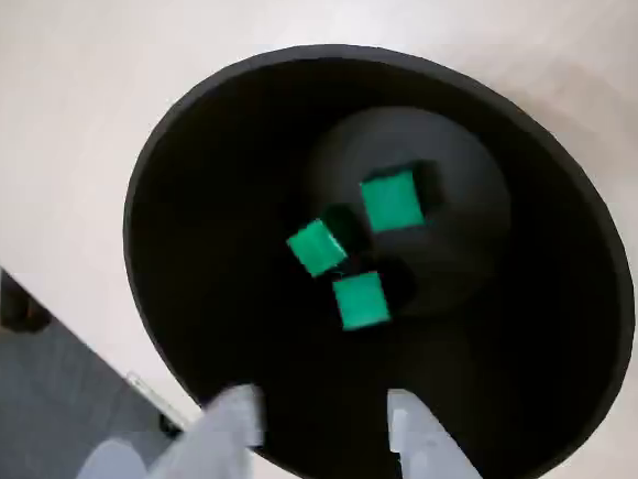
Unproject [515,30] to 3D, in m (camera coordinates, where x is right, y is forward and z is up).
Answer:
(0.071, 0.149, 0.076)

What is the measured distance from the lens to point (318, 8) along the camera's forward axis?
0.550 ft

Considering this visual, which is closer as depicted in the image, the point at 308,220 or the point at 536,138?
the point at 536,138

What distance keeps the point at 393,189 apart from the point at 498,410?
0.091 m

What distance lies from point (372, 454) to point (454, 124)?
0.448 feet

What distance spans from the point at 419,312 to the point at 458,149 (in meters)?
0.080

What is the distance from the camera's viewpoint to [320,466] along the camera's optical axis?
143mm

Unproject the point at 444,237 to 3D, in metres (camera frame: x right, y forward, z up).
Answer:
(0.058, 0.182, 0.001)

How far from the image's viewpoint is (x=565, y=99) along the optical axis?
15.0cm

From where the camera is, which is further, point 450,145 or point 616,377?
point 450,145

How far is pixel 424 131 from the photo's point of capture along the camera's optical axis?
170 millimetres

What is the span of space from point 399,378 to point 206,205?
0.115 metres

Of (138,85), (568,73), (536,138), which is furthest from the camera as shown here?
(138,85)

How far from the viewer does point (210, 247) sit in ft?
0.549

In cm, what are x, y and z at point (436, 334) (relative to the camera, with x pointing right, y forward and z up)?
(5.6, 18.5, -4.5)

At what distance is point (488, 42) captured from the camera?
0.153 m

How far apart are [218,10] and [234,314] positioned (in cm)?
14.4

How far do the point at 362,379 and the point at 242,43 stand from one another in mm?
169

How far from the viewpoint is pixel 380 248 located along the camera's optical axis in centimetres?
19.2

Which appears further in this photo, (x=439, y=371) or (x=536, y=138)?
(x=439, y=371)

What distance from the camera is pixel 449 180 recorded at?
17.4 centimetres

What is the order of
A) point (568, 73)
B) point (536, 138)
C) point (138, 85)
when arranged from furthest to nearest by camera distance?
point (138, 85) → point (568, 73) → point (536, 138)

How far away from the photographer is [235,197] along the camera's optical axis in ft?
0.555
